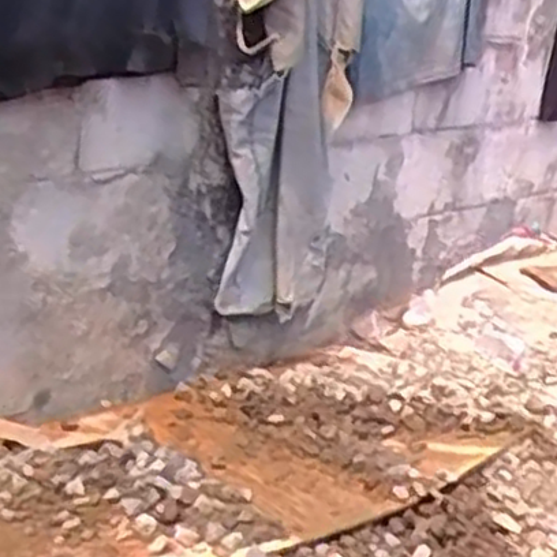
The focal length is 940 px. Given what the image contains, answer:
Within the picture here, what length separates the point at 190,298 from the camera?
5.528 ft

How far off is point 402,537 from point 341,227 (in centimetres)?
77.4

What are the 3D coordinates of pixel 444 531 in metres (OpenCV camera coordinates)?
(0.226, 0.344, 1.307)

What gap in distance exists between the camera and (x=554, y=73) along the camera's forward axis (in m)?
2.173

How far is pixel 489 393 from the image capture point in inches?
61.19

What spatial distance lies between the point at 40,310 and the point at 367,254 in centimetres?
74.2

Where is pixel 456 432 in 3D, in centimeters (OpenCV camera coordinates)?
(27.6, 23.7, 147.3)

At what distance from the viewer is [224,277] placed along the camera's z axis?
164.4 cm

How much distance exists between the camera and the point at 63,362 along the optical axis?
1.543 metres

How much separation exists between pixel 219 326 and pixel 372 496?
52.9cm

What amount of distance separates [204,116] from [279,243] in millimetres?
281

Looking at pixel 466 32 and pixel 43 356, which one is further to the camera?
pixel 466 32

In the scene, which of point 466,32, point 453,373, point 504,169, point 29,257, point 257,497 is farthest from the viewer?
point 504,169

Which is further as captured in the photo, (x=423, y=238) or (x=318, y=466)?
(x=423, y=238)

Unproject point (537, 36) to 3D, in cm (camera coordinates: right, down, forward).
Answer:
(59.3, -55.4, 210.6)

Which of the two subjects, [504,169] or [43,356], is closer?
[43,356]

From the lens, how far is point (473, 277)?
2.188 meters

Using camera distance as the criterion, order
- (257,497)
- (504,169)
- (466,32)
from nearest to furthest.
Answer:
(257,497), (466,32), (504,169)

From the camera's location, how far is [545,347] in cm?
187.8

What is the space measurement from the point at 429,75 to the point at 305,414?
0.790 meters

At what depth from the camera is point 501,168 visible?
2175mm

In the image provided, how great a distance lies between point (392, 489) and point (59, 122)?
709 mm

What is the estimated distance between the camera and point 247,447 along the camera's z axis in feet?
4.812
